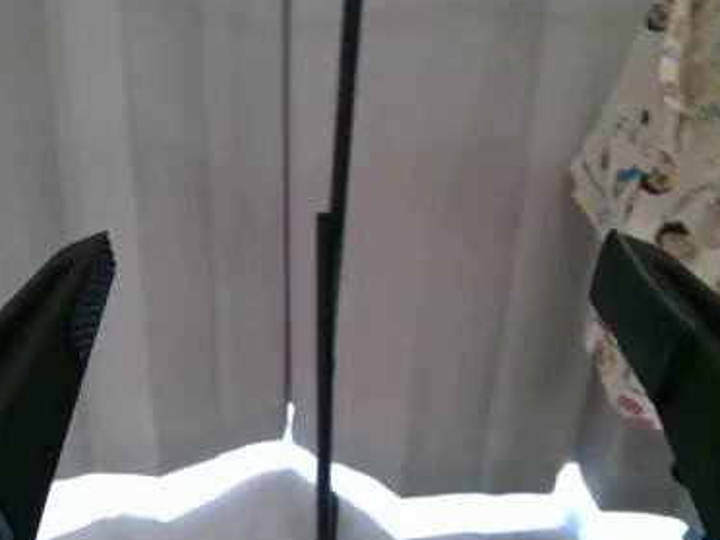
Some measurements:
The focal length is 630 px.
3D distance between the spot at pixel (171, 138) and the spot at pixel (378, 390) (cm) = 59.4
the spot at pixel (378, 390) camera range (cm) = 120.9
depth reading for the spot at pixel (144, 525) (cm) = 113.1
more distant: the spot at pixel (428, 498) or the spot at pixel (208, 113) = spot at pixel (428, 498)
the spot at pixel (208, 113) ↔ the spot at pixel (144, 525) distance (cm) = 75.2
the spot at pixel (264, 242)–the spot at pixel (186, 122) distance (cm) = 24.8
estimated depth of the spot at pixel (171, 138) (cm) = 100.7
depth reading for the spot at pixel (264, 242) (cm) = 111.7
